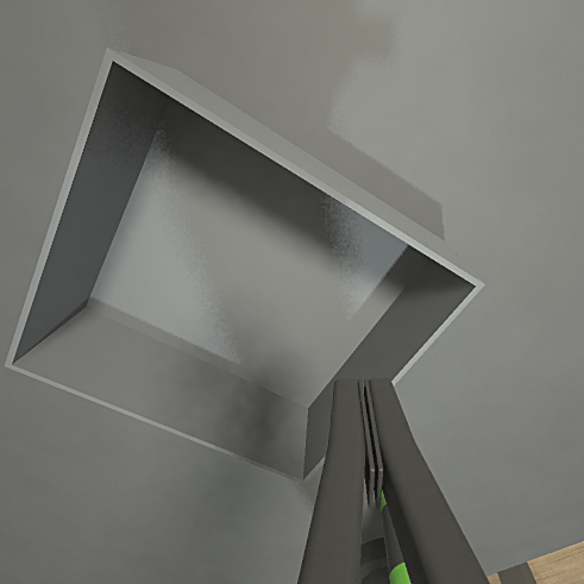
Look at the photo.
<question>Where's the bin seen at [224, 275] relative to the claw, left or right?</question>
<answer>Left</answer>
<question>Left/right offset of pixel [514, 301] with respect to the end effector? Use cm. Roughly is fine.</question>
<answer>Right by 13 cm</answer>
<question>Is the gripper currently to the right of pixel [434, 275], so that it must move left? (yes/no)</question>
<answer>No</answer>
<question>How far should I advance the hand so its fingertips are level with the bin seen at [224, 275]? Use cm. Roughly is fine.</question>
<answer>~13 cm</answer>
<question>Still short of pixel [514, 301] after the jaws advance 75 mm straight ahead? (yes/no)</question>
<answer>Yes</answer>
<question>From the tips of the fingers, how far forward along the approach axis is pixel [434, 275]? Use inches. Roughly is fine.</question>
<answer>~4 in</answer>
